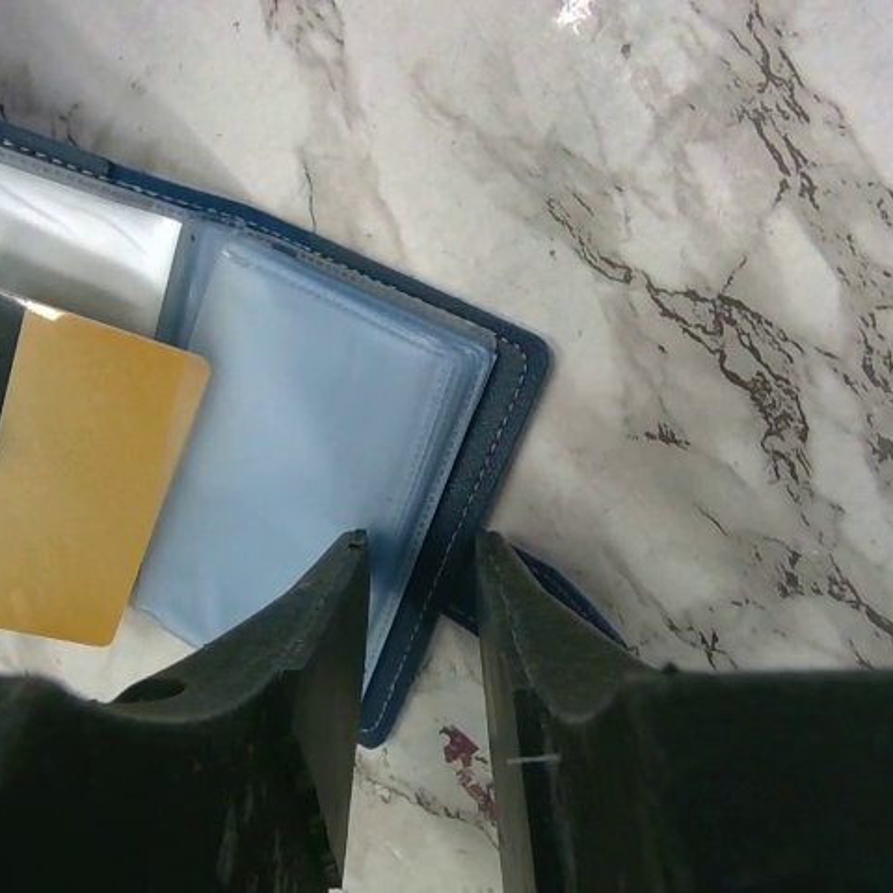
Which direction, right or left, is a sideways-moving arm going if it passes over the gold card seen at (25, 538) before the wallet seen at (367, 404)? right
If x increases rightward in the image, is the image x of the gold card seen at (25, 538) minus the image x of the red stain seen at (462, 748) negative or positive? negative
